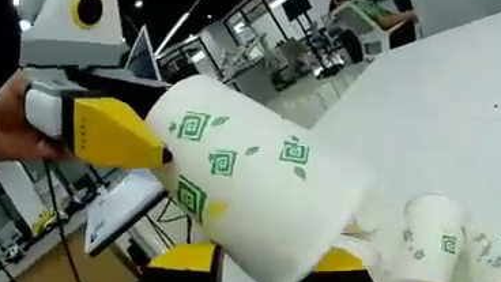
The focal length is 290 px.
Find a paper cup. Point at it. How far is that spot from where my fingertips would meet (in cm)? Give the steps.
Where the fingertips would meet: pixel (279, 218), depth ≈ 12.8 cm
Paper cup: pixel (267, 188), depth ≈ 8.9 cm
Forward = object depth - fingertip depth = 8.9 - 12.8 = -3.9 cm
Right of the fingertips ≈ -0.7 cm
Down from the fingertips ≈ -2.8 cm
Straight-line distance = √(forward² + right² + down²) = √((-3.9)² + (-0.7)² + (-2.8)²) = 4.9 cm
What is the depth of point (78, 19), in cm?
16.2
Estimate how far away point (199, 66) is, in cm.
594.0
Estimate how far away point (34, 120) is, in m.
0.120
